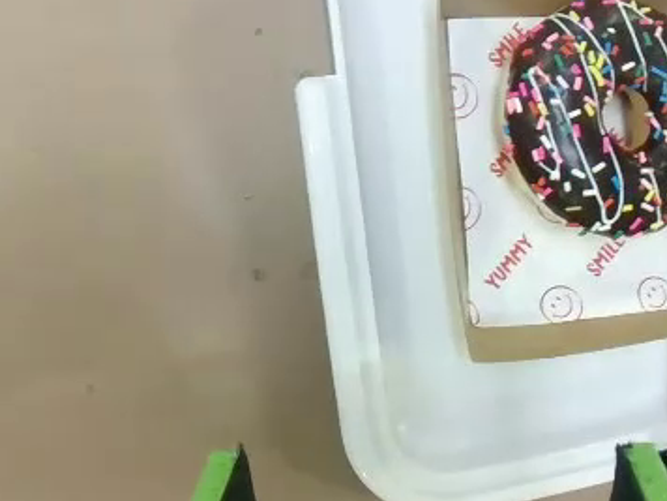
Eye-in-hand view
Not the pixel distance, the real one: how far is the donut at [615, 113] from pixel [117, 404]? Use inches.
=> 9.2in
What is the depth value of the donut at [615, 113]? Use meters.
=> 0.238m
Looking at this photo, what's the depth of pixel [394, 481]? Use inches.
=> 10.0in
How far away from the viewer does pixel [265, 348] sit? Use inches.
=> 10.8in
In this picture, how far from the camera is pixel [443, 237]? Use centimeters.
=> 26.6cm
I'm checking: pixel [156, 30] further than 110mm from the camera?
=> Yes
